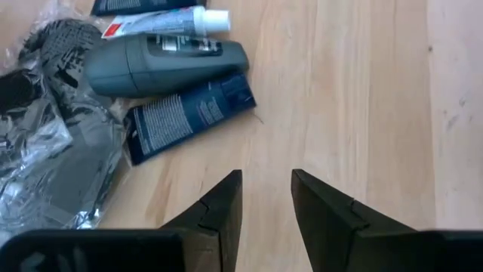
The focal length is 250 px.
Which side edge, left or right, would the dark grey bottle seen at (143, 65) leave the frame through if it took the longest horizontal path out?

right

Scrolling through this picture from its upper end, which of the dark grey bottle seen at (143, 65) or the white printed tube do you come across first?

the white printed tube

